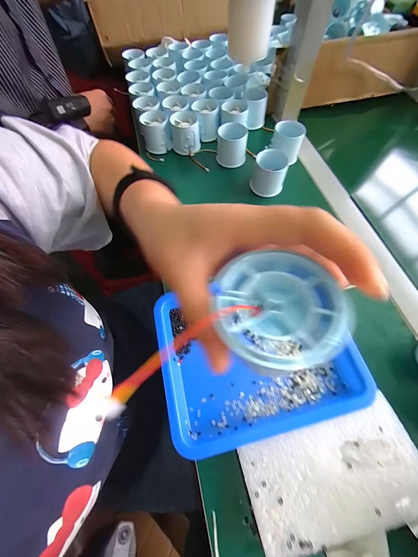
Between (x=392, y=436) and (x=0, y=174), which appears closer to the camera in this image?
(x=0, y=174)

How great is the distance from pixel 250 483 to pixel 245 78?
0.659m

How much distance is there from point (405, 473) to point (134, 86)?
2.364ft

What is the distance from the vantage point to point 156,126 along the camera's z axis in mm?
395

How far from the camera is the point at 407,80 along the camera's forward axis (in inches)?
18.48

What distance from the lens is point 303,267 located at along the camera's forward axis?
0.323 ft

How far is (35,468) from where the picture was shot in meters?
0.155

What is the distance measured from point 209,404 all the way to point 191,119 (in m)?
0.473

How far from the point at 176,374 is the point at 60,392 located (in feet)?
0.377

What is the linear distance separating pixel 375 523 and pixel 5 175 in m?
0.411

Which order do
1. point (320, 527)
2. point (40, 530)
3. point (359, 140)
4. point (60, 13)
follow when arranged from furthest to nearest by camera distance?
point (60, 13), point (359, 140), point (320, 527), point (40, 530)

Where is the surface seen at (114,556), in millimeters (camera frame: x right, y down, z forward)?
(-82, 243, 187)

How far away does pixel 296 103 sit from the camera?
437 mm

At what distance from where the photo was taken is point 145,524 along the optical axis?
541 millimetres

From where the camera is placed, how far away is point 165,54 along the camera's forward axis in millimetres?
516

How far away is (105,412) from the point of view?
0.737 ft

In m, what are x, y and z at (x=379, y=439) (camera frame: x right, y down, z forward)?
(0.166, 0.157, 0.208)

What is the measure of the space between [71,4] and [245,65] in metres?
1.062

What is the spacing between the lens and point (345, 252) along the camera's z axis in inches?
3.43

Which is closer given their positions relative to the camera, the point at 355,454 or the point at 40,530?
the point at 40,530

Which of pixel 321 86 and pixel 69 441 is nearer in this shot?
pixel 69 441

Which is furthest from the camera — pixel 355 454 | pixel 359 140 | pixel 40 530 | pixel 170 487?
pixel 359 140

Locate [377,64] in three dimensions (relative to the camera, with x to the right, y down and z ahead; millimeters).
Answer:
(327, -417, 416)
